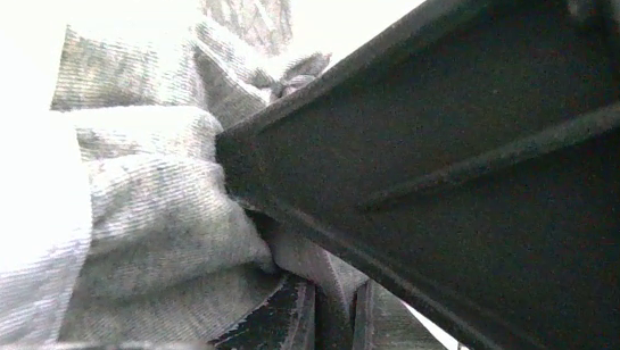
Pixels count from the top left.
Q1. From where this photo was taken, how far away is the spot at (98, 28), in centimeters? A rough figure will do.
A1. From the viewpoint of this photo, the spot at (98, 28) is 9 centimeters away.

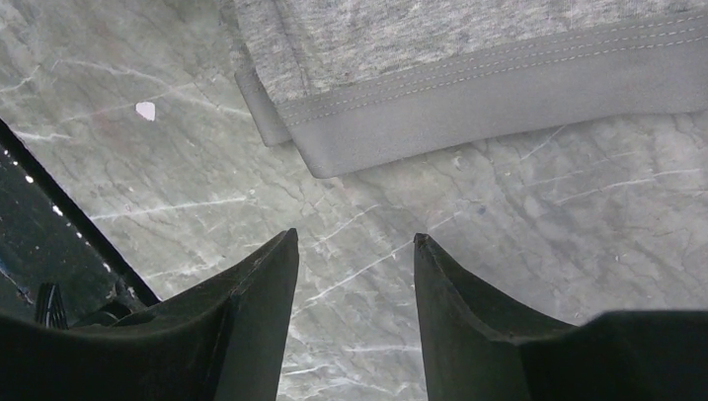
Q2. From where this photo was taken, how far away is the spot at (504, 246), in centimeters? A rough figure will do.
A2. From the viewpoint of this photo, the spot at (504, 246) is 18 centimeters away.

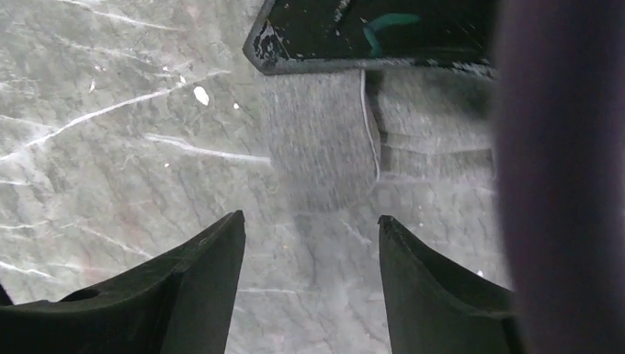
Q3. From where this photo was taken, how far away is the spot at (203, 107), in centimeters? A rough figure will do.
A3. From the viewpoint of this photo, the spot at (203, 107) is 18 centimeters away.

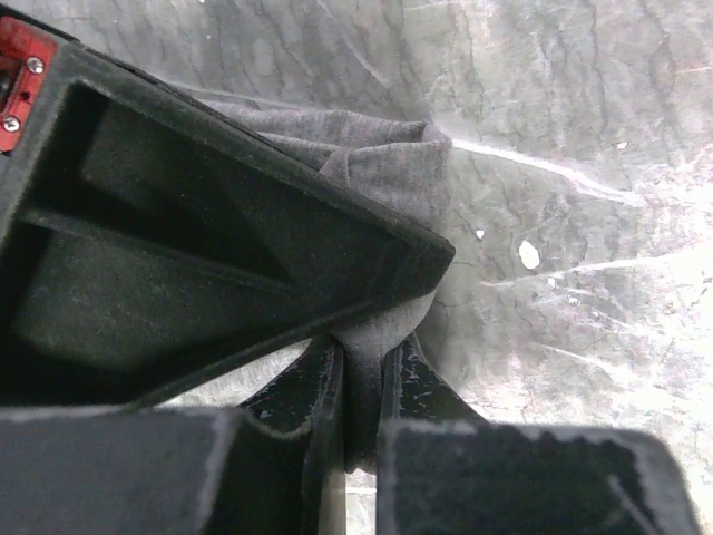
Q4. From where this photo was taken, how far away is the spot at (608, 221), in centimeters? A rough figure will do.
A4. From the viewpoint of this photo, the spot at (608, 221) is 13 centimeters away.

